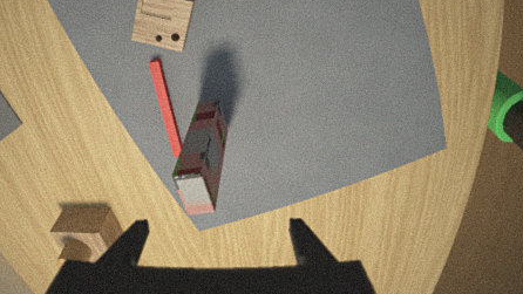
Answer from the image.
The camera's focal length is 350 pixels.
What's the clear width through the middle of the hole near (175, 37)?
About 1 centimetre.
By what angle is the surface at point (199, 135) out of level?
About 90°.
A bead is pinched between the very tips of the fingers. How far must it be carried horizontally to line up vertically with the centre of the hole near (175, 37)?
About 8 centimetres.
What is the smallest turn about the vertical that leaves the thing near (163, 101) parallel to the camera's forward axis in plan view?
About 6°.
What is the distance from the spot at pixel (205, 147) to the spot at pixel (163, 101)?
About 13 centimetres.
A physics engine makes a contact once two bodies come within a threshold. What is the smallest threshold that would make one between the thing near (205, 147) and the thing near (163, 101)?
About 4 centimetres.
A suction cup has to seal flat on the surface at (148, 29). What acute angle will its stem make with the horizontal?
About 90°.
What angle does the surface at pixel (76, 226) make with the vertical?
About 1°.
